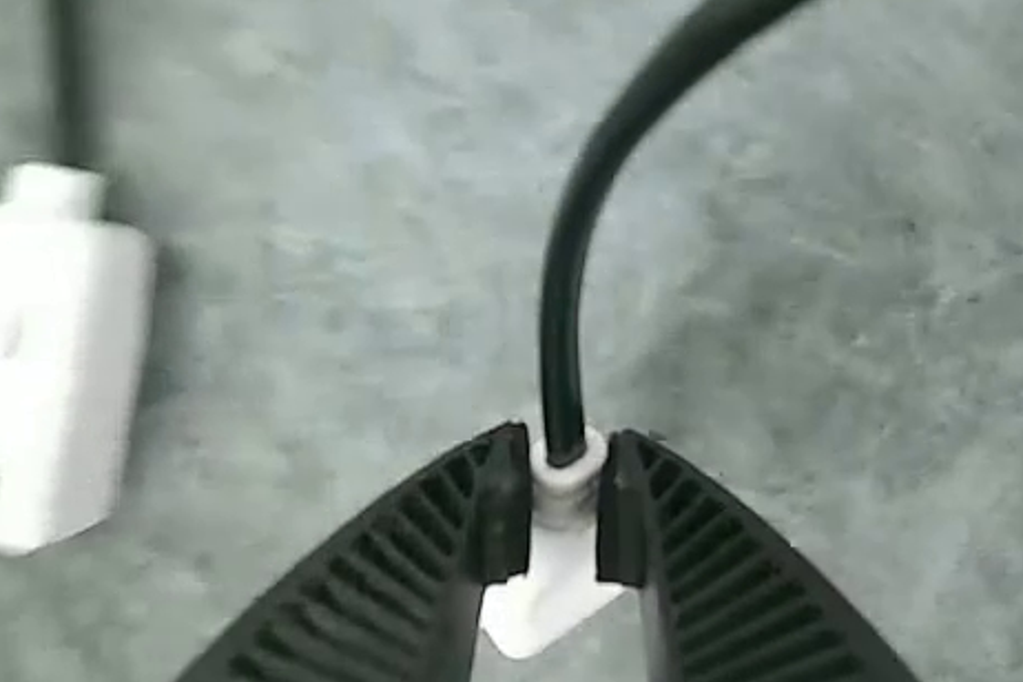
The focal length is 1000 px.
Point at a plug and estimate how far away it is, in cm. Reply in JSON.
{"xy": [25, 288], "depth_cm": 15.8}
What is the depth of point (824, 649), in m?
0.09
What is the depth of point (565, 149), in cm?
16.8
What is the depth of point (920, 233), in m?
0.17
